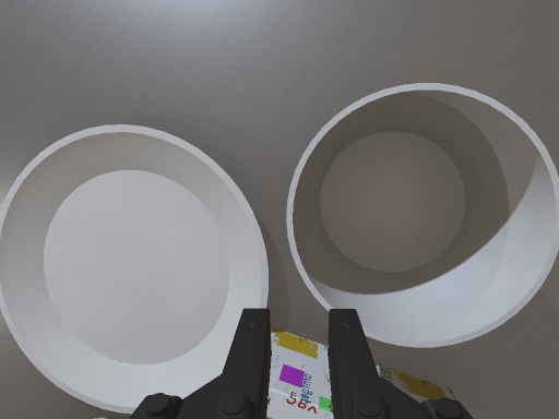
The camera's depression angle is 80°.
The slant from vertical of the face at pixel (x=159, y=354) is 90°.
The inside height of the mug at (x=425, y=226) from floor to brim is 0.08 m.
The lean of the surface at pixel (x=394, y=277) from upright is 9°.
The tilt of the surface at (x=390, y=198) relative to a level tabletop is 0°.
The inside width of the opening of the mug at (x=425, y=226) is 0.09 m.
